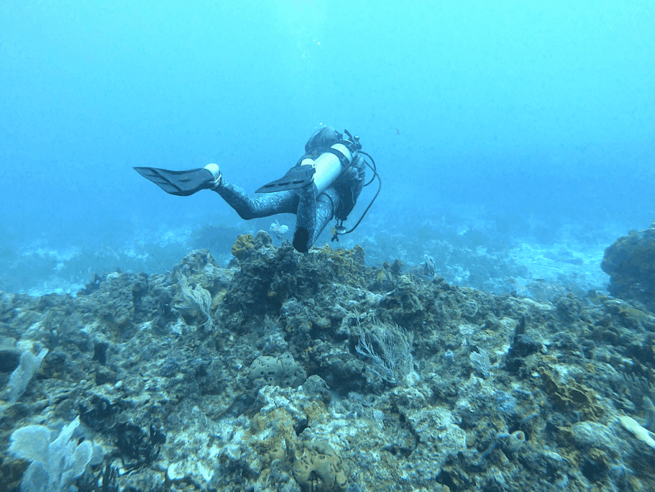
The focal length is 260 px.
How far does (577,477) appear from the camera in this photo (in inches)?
83.6

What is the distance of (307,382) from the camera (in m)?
3.49

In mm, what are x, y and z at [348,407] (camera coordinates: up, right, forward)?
(-2073, 266, 3299)

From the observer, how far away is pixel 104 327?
542cm

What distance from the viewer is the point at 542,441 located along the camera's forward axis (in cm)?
242

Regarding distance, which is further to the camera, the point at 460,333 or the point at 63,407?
the point at 460,333

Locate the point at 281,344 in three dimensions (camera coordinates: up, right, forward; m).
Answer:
(-1.52, -0.71, 3.99)

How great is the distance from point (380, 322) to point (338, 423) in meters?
1.69

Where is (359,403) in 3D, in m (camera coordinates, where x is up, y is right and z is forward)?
(-2.05, 0.41, 3.36)

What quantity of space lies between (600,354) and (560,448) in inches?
71.5

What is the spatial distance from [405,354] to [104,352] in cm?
483

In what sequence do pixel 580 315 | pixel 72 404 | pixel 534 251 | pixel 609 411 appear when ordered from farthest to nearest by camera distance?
pixel 534 251
pixel 580 315
pixel 72 404
pixel 609 411

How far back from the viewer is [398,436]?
9.14 ft

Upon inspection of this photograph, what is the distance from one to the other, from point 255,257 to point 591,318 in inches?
255

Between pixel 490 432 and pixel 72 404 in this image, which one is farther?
pixel 72 404

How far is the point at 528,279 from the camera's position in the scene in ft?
49.9

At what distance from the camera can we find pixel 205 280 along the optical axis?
6.24 m

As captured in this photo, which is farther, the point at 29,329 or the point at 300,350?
the point at 29,329

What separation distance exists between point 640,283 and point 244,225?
24111 millimetres

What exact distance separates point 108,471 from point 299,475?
1.86 m

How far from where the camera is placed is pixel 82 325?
5223mm

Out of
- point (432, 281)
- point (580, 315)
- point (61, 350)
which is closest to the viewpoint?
point (61, 350)

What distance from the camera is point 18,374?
119 inches
